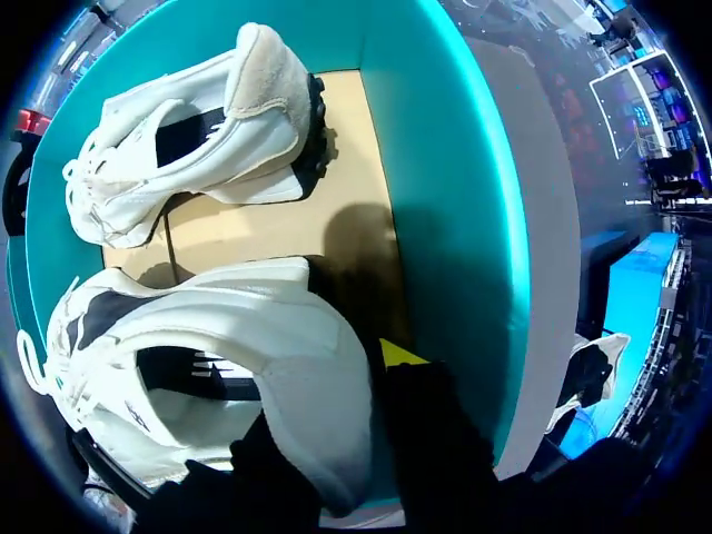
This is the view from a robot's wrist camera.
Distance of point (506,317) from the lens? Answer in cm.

6.6 cm

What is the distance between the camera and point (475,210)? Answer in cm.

7.4 cm

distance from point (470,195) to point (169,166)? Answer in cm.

13.5 cm

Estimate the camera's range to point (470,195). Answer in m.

0.075 m

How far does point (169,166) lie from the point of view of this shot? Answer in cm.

8.2 cm

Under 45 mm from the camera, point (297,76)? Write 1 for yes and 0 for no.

0

